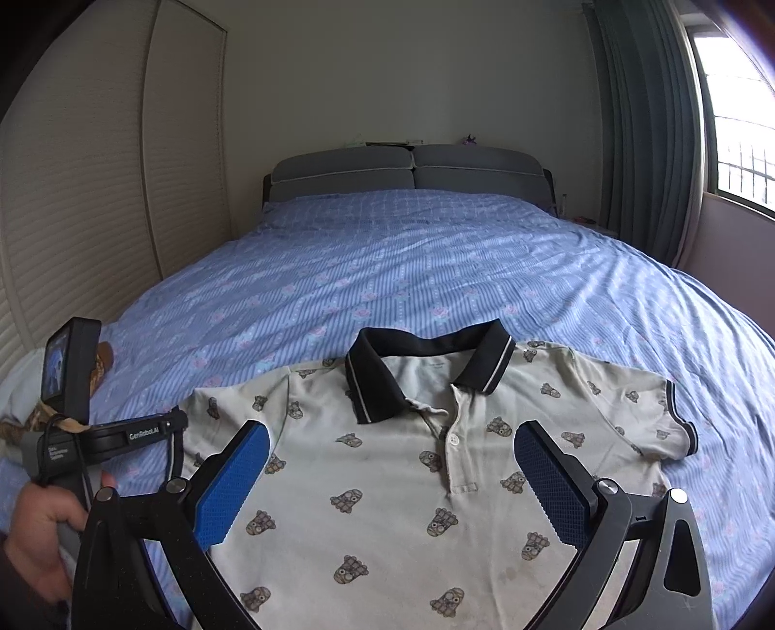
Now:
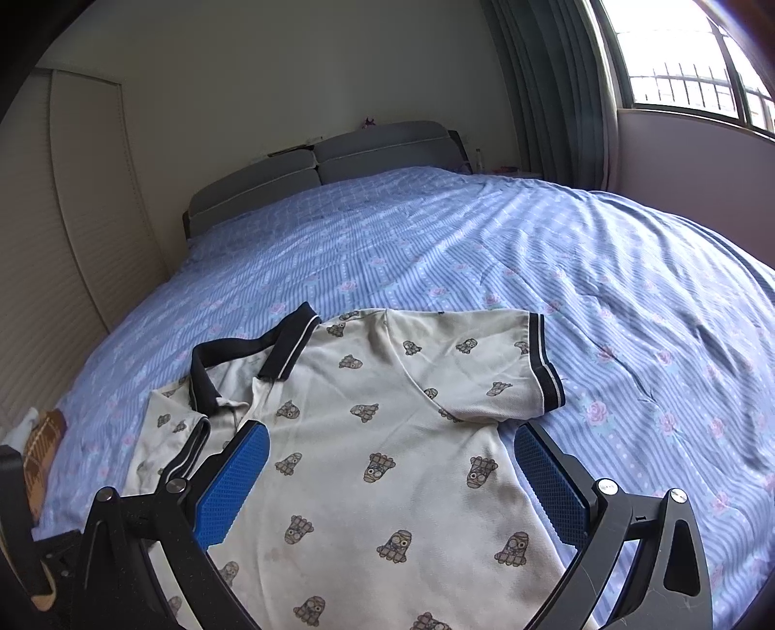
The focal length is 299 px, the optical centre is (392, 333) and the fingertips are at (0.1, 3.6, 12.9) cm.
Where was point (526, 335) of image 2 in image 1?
[664, 396]
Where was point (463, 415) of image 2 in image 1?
[646, 451]
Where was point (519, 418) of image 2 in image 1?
[672, 458]
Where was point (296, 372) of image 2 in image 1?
[500, 389]
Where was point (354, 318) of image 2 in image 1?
[541, 347]
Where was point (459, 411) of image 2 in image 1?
[644, 447]
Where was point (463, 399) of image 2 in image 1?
[641, 439]
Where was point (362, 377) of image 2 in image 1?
[564, 407]
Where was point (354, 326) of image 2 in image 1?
[541, 355]
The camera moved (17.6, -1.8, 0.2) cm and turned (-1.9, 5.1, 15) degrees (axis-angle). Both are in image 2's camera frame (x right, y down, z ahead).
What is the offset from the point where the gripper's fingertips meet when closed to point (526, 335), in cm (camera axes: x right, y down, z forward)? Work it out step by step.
In image 1: (664, 396)
Lens distortion: too large to triangulate
Depth ≈ 25.6 cm
Right of the camera ≈ 12.4 cm
Down from the camera ≈ 0.2 cm
From the fingertips = (right, down, depth) - fingertips = (12.4, 0.2, 25.6) - (0.1, 3.6, 12.9) = (12.3, -3.4, 12.7) cm
If I closed now, would that point be between the fingertips? no
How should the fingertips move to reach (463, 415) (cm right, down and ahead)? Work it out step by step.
In image 1: (646, 451)
Lens distortion: too large to triangulate
Depth ≈ 19.6 cm
Right of the camera ≈ 4.9 cm
Down from the camera ≈ 5.6 cm
From the fingertips = (right, down, depth) - fingertips = (4.9, 5.6, 19.6) - (0.1, 3.6, 12.9) = (4.8, 2.0, 6.7) cm
If I closed now, would that point be between the fingertips? no
